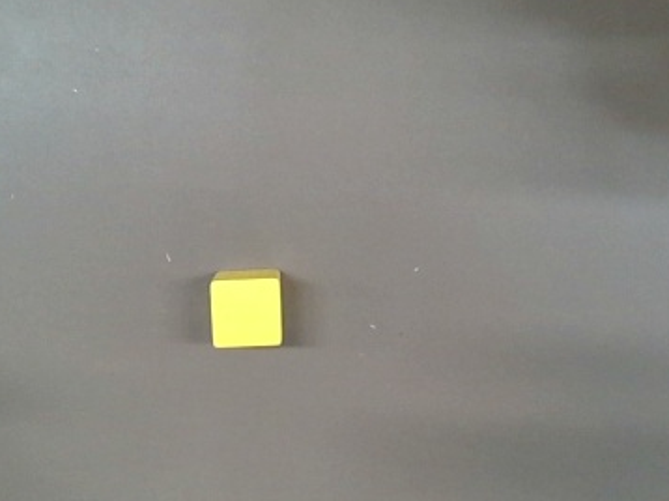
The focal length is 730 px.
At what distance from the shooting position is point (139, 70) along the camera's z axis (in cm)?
53.7

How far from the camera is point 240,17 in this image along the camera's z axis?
0.54 m

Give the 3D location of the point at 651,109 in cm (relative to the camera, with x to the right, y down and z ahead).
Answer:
(23.2, -10.3, 55.2)

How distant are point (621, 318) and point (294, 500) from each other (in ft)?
0.97

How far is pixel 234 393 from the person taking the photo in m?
0.57

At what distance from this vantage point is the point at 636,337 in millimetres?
573

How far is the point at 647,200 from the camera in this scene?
1.837 ft

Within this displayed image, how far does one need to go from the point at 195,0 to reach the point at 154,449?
351 mm

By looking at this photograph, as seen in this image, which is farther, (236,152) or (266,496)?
(266,496)

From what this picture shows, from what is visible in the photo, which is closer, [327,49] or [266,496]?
[327,49]

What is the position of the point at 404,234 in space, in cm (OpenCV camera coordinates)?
(5.2, -1.2, 55.8)

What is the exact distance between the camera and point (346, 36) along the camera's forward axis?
539 millimetres

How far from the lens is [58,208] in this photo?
548mm

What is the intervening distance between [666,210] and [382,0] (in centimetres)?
26.4

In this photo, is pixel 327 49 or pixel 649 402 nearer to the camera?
pixel 327 49

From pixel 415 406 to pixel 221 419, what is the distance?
0.510ft

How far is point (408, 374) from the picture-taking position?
1.876 feet

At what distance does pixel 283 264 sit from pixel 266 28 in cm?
17.5

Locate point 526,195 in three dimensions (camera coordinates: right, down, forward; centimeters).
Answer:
(14.3, -4.1, 55.7)

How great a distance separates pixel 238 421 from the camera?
1.881 feet

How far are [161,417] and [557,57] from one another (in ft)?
1.34
